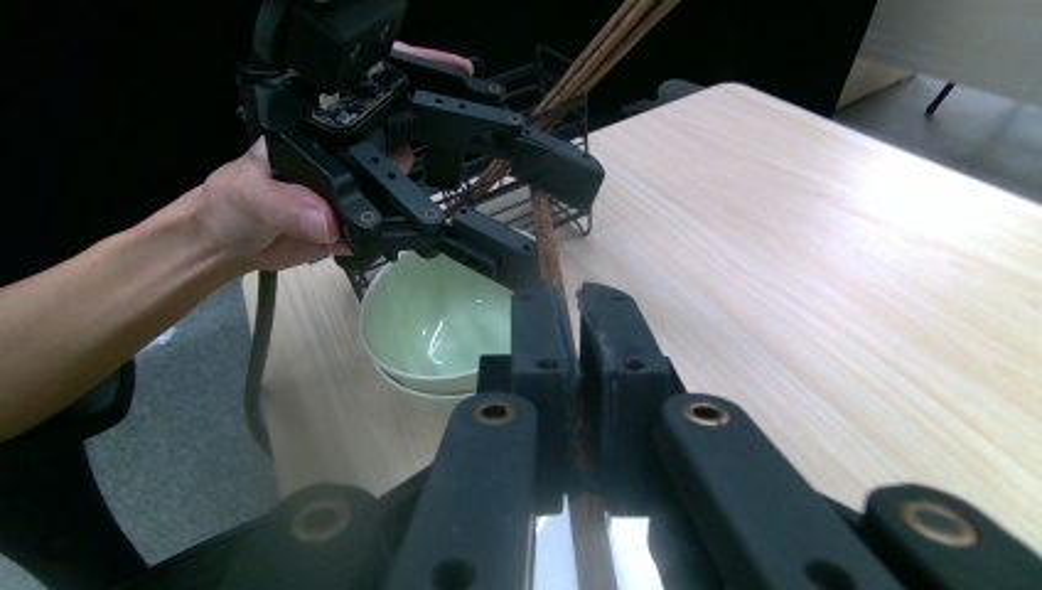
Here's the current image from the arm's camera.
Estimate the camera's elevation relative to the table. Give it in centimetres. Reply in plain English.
The lens's height over the table is 29.5 cm.

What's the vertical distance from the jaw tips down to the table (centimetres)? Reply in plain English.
The fingertips are 21.2 cm off the table.

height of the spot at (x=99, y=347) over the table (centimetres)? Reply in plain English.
Relative to the table, the height of the spot at (x=99, y=347) is 11.2 cm.

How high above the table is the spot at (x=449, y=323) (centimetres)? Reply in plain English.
Relative to the table, the height of the spot at (x=449, y=323) is 3.3 cm.

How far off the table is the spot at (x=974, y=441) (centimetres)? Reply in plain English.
Measured up from the table, the spot at (x=974, y=441) is at 0.0 cm.

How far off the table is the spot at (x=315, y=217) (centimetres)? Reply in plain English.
Relative to the table, the height of the spot at (x=315, y=217) is 18.9 cm.

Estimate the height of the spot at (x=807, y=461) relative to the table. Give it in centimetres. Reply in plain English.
Measured up from the table, the spot at (x=807, y=461) is at 0.0 cm.

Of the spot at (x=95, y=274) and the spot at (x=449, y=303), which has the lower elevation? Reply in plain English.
Of the spot at (x=95, y=274) and the spot at (x=449, y=303), the spot at (x=449, y=303) is lower.

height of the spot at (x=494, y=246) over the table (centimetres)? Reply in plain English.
The spot at (x=494, y=246) is 17.4 cm above the table.

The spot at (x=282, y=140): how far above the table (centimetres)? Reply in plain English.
Relative to the table, the height of the spot at (x=282, y=140) is 21.2 cm.

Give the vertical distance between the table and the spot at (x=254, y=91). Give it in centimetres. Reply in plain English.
The spot at (x=254, y=91) is 22.5 cm above the table.

